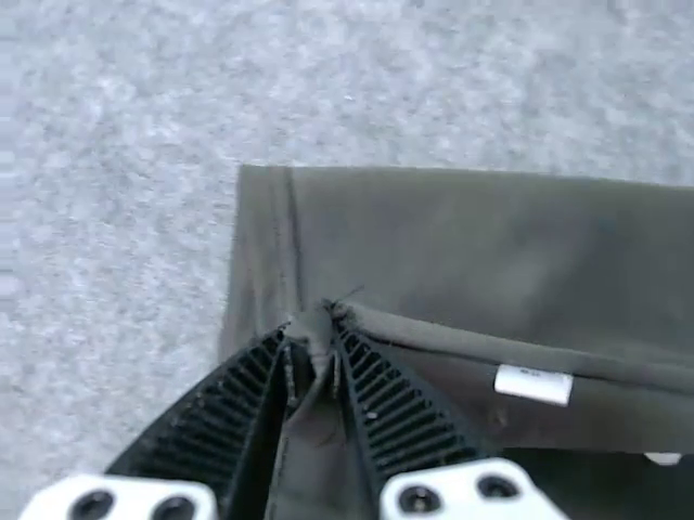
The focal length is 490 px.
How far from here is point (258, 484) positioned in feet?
0.305

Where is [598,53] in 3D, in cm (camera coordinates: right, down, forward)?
(10.3, -7.9, 19.4)

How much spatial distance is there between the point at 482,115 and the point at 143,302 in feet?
0.480

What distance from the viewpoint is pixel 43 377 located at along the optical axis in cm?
18.0

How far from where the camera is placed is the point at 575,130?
0.190 meters

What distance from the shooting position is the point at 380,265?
18.0cm

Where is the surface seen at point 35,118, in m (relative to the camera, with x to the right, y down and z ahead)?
(-0.116, -0.052, 0.190)

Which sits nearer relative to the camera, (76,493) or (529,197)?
(76,493)

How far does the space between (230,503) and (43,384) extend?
5.44 inches

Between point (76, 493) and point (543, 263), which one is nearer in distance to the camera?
point (76, 493)

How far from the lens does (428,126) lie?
190 mm

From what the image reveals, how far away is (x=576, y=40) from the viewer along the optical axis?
0.194 m

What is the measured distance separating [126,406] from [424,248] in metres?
0.122

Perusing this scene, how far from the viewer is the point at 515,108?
7.52 inches

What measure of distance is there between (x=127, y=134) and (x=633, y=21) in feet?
0.668

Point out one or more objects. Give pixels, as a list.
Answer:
- white tag [531, 384]

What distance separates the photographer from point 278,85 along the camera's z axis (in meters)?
0.192
